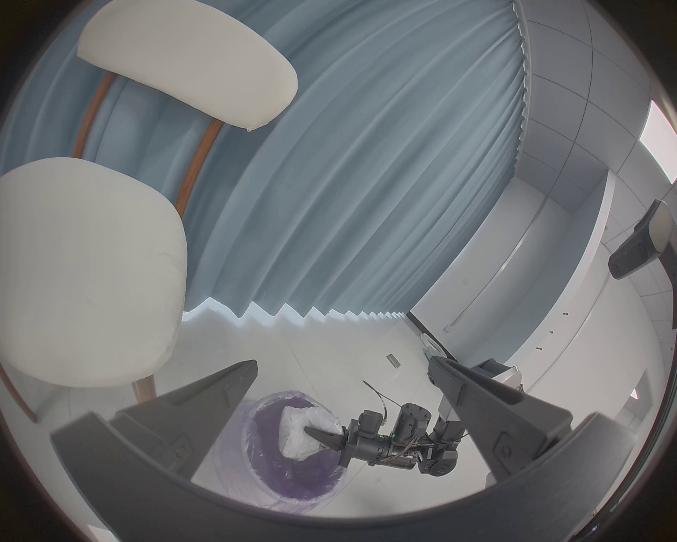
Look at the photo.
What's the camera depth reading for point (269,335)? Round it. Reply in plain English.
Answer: The picture puts point (269,335) at a depth of 76 cm.
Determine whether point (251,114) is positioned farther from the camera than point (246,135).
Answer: Nope
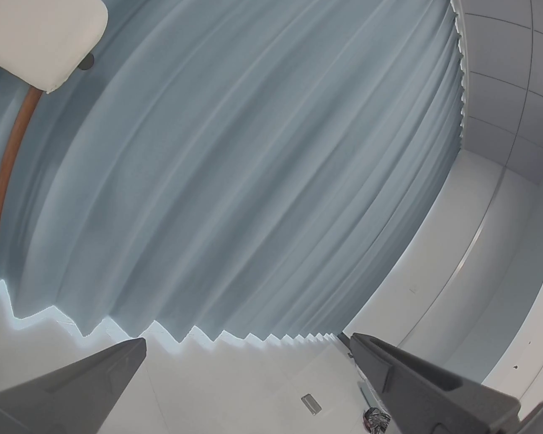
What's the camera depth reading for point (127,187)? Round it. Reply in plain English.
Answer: The picture puts point (127,187) at a depth of 44 cm.
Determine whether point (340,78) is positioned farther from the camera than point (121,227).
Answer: Yep
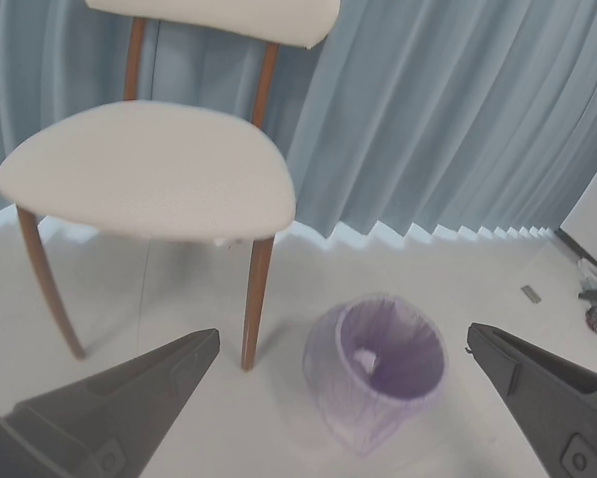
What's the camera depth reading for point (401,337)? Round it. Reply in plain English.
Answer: The picture puts point (401,337) at a depth of 53 cm.
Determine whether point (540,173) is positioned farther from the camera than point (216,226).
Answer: Yep
